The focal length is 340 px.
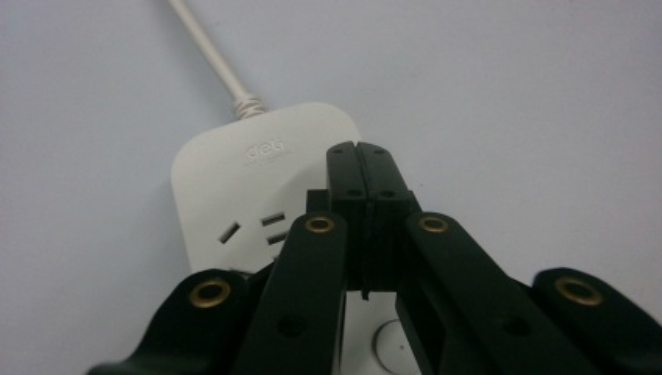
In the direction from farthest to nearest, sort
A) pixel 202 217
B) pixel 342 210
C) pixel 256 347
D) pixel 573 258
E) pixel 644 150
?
pixel 644 150 > pixel 573 258 > pixel 202 217 > pixel 342 210 > pixel 256 347

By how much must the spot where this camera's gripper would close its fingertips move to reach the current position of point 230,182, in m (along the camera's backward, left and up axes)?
(-0.009, 0.039, -0.003)

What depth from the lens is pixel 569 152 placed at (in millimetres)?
160

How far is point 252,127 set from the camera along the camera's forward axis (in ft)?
0.408

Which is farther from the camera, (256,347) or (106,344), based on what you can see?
(106,344)

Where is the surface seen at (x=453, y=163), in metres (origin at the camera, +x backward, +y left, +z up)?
(-0.156, -0.056, 0.011)

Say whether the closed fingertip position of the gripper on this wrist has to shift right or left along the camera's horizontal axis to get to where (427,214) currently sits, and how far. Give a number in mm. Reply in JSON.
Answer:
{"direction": "right", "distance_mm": 18}

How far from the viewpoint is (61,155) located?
0.151 meters

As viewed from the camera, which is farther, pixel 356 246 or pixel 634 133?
pixel 634 133

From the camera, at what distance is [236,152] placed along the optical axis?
0.121m

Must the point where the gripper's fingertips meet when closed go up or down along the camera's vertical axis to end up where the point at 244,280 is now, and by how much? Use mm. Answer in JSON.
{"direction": "down", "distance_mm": 22}

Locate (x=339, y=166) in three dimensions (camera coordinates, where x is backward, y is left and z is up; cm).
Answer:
(-9.5, -0.2, 0.6)

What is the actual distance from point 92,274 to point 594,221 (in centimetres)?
21.1

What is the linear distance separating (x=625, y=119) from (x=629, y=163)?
0.98 inches

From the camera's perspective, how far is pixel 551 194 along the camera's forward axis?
15.2 centimetres

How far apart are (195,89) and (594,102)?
201mm

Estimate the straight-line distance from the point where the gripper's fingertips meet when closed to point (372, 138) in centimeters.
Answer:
5.7

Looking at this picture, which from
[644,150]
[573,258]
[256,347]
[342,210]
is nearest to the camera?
[256,347]

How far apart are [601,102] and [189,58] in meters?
0.212

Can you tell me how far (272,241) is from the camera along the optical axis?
11.0 centimetres

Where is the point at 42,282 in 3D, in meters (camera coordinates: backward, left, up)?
(-0.130, 0.112, -0.037)

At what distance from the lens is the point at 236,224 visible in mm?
112

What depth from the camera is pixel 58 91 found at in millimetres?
164

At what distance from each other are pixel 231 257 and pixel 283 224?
1.9cm

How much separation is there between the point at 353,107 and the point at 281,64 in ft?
0.145

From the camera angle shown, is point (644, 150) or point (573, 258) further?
point (644, 150)

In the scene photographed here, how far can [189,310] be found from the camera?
5.7 centimetres
